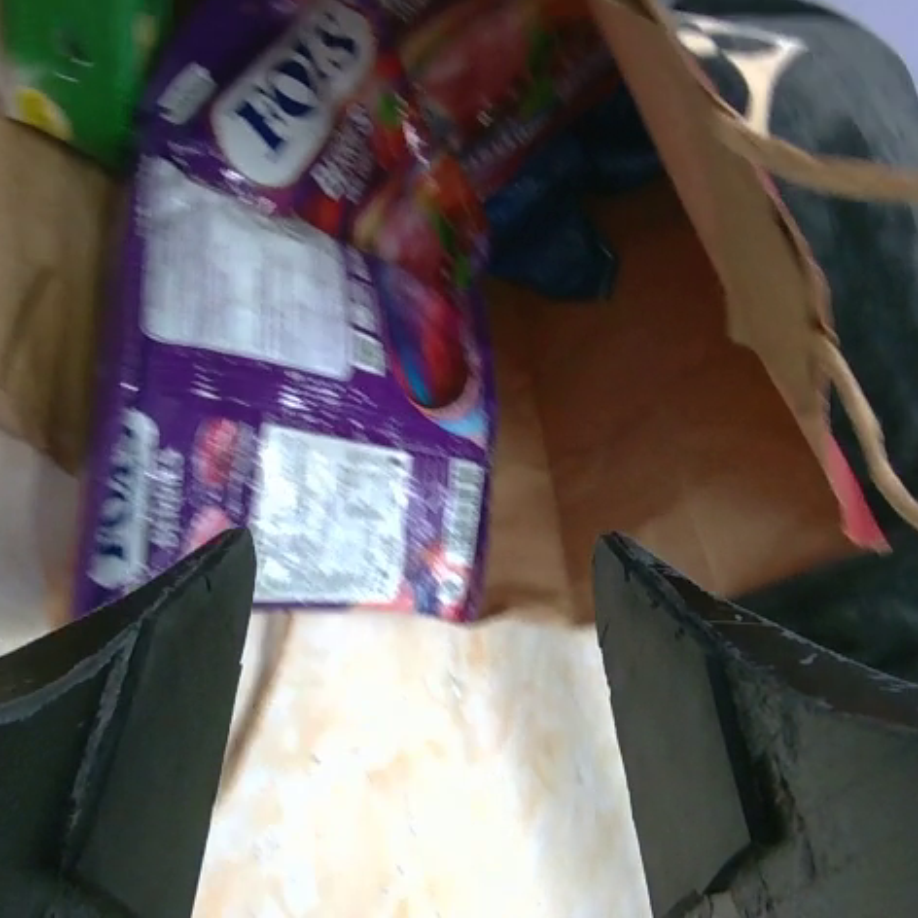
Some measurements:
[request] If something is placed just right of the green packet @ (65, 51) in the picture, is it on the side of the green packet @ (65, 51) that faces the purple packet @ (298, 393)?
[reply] Yes.
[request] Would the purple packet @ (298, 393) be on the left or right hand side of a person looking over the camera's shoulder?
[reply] Left.
